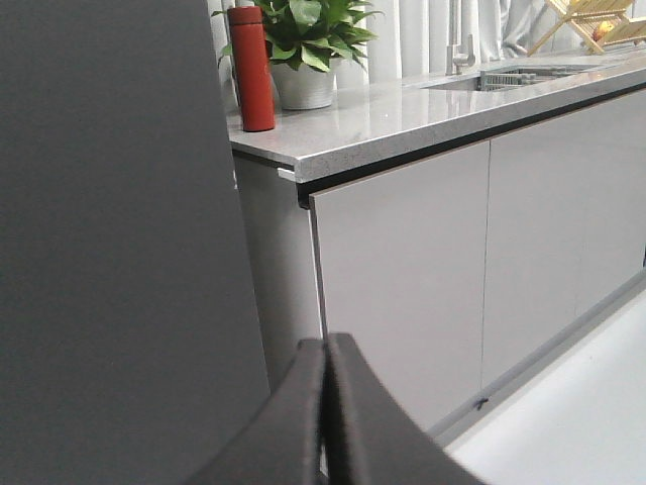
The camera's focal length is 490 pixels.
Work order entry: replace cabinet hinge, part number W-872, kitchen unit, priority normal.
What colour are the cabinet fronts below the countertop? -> White or light grey
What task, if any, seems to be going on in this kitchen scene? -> No clear task is under way; the gripper is just facing the kitchen cabinets and isn't visibly holding anything.
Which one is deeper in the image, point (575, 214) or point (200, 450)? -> point (575, 214)
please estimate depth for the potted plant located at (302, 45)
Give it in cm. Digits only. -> 104.0
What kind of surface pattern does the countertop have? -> Fine speckles, like stone
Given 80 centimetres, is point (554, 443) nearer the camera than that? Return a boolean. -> false
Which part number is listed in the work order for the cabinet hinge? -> W-872
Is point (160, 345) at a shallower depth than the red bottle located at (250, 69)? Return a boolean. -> true
